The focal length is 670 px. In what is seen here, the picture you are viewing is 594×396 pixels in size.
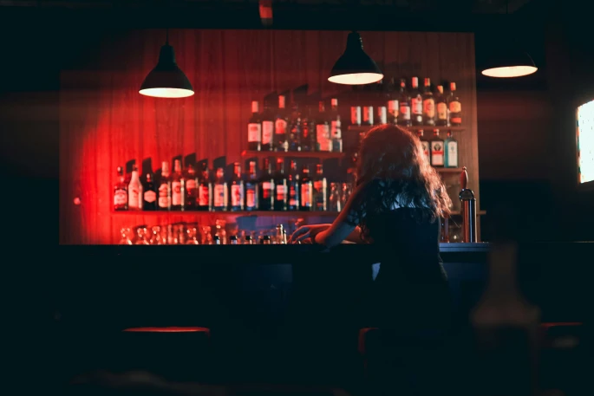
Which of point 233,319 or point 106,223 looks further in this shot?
point 106,223

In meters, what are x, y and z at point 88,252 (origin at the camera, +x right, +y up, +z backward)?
(-0.82, -0.22, -2.64)

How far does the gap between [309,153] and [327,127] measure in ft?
0.82

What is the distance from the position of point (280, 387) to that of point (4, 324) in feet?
6.35

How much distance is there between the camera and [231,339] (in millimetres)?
2714

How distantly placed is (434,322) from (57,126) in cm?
407

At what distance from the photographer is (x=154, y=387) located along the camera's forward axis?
2.64 feet

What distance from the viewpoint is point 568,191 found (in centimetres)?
532

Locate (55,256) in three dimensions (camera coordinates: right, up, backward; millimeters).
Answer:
(-942, -231, -2624)

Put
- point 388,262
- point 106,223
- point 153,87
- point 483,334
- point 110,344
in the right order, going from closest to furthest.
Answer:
point 483,334, point 388,262, point 110,344, point 153,87, point 106,223

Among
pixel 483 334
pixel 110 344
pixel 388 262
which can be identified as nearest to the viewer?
pixel 483 334

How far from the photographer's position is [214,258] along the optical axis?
8.65 ft

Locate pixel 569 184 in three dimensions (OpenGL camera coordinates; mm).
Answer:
(2174, 111, -5316)

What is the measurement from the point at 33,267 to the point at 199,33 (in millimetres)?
3092

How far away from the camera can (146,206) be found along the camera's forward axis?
16.0 ft

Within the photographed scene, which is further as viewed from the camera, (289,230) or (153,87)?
(289,230)

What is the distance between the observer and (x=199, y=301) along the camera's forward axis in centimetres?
273

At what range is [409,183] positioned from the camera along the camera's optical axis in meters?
2.34

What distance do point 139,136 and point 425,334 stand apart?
11.4 ft

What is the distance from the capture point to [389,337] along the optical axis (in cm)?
226

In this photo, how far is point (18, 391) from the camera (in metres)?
2.60

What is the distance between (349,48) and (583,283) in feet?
6.13

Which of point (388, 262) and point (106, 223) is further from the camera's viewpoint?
point (106, 223)
